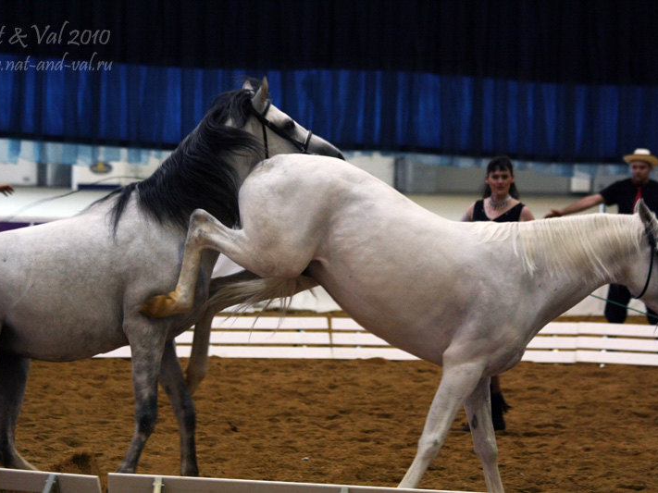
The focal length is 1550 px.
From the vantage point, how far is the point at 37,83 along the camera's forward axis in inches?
839

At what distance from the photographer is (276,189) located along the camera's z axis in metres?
6.85

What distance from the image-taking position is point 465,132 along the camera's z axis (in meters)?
23.5

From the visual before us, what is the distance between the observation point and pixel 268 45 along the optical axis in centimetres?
2212

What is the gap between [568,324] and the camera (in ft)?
51.0

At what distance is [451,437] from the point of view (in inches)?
405

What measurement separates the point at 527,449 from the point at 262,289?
10.0 ft

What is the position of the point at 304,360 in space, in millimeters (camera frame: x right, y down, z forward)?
(-232, 1097, 14967)

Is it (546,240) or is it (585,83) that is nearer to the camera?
(546,240)

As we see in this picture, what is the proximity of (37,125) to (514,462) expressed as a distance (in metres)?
13.6

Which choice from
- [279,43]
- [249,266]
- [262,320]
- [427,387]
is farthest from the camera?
[279,43]

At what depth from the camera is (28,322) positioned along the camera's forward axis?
6.92 m

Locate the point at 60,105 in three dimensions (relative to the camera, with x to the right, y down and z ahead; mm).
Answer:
(-3721, -1951, 21511)

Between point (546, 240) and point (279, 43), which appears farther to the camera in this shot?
point (279, 43)

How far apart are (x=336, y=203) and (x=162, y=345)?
1.03 meters

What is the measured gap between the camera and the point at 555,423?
1103 centimetres

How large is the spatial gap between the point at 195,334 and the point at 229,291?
1.14ft

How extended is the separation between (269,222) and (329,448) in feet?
10.5

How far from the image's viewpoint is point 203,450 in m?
9.30

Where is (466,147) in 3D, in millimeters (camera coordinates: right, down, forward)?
(2088, -1500, 23553)

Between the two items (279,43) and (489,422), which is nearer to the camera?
(489,422)

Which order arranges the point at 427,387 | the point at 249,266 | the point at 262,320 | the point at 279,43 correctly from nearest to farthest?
the point at 249,266 < the point at 427,387 < the point at 262,320 < the point at 279,43

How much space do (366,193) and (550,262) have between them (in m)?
0.87
